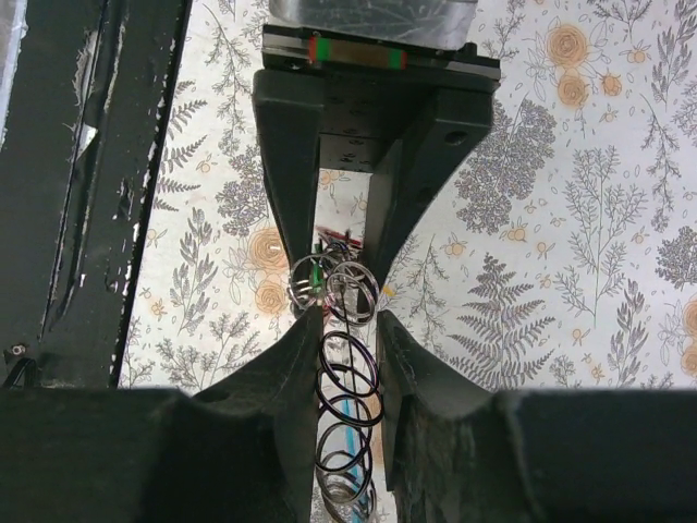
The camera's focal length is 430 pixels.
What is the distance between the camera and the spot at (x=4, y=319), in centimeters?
35.2 cm or so.
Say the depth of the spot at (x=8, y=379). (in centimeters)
I'd say 34.8 cm.
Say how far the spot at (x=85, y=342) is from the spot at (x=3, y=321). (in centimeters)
Looks like 6.7 cm.
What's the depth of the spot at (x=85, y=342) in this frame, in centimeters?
Looks like 36.0 cm.
